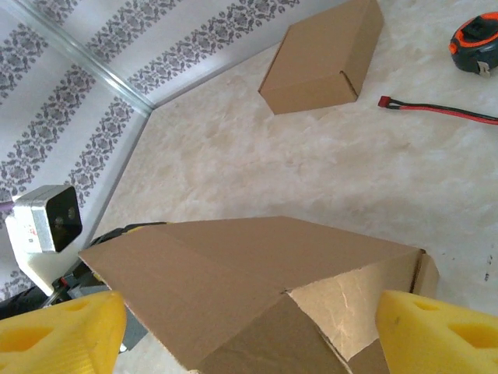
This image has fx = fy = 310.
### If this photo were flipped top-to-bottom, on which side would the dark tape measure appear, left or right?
right

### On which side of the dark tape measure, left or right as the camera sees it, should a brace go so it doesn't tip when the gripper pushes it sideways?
right

